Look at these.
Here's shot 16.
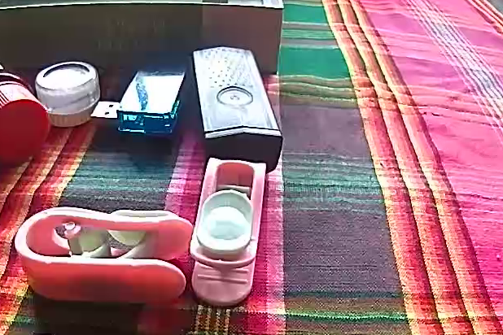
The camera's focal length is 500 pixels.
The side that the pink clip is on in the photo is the left.
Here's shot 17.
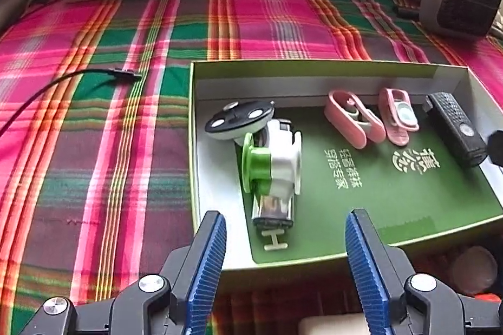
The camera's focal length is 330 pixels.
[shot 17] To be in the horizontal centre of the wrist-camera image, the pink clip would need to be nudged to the left.
